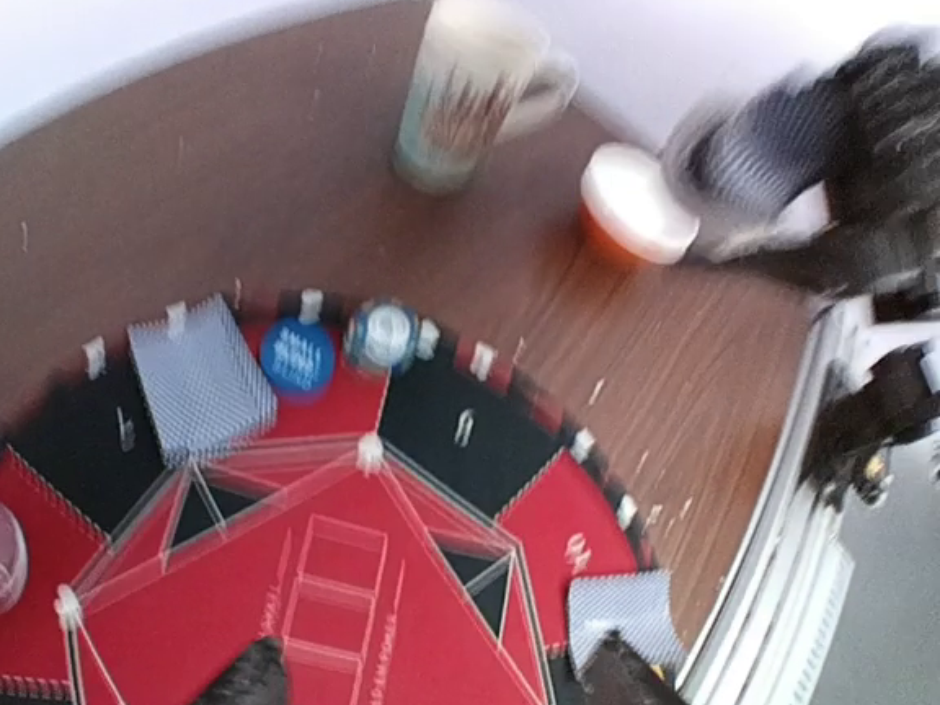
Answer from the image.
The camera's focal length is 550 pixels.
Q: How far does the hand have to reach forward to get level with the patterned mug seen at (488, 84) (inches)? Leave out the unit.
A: 13.7
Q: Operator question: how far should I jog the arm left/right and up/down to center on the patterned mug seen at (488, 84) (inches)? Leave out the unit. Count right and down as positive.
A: [1.3, -5.3]
